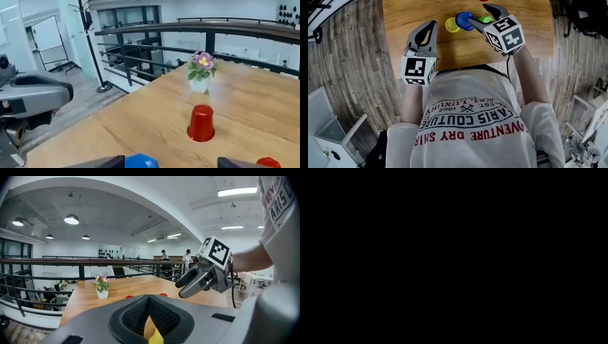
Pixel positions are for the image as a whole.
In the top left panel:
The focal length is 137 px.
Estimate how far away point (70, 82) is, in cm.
279.0
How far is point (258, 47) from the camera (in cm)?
460.9
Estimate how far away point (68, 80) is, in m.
2.91
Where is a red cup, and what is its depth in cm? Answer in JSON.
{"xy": [201, 122], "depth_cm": 30.6}
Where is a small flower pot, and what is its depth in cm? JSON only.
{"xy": [198, 69], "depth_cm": 44.0}
